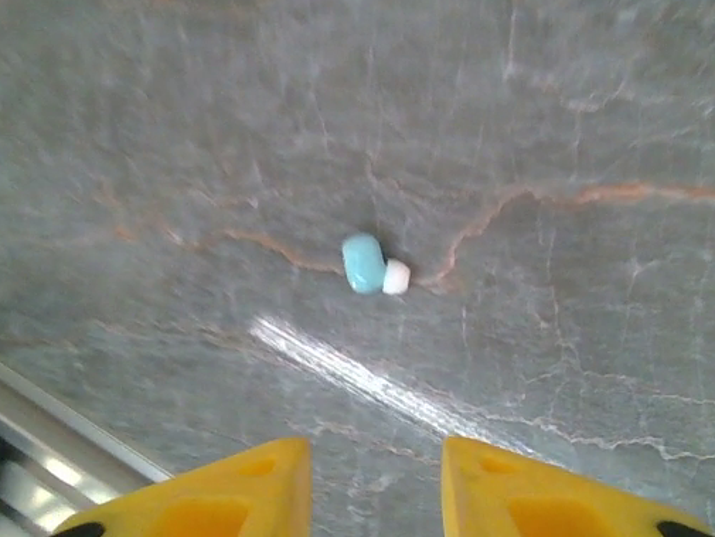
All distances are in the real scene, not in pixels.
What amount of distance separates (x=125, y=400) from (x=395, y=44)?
7.55 inches

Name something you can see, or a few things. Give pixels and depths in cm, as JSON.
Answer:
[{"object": "loose earbud", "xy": [367, 264], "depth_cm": 19.7}]

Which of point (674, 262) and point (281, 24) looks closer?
point (674, 262)

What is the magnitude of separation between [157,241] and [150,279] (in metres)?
0.017

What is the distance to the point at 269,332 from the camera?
0.225m

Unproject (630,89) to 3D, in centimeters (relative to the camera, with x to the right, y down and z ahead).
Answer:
(8.9, -5.8, 17.4)

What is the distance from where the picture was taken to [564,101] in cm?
18.1

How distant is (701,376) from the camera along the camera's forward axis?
17.4 cm

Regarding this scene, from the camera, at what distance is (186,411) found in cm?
24.2

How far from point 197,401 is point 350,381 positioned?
71 millimetres

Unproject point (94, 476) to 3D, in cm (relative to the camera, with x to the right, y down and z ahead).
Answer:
(-12.3, 9.7, 26.3)

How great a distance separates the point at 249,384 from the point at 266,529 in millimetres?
171

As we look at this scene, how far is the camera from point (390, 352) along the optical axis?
0.209m

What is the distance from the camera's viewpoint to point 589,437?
18.7 centimetres

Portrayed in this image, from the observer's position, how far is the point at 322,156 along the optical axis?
0.212m

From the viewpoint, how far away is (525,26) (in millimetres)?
183

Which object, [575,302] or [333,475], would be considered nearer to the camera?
[575,302]

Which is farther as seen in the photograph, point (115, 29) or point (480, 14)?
point (115, 29)
